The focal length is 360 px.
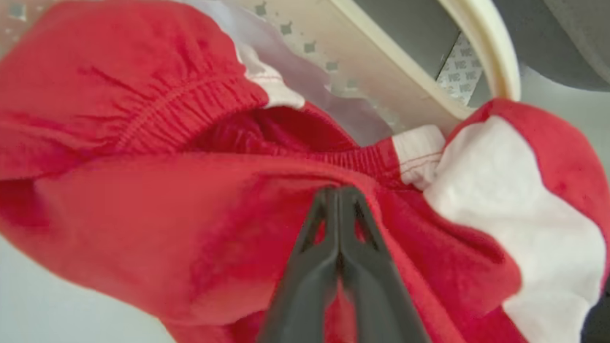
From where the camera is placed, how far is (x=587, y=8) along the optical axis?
0.192 m

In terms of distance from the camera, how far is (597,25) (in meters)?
0.197

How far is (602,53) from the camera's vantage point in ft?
0.694

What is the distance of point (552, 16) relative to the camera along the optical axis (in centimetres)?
20.8
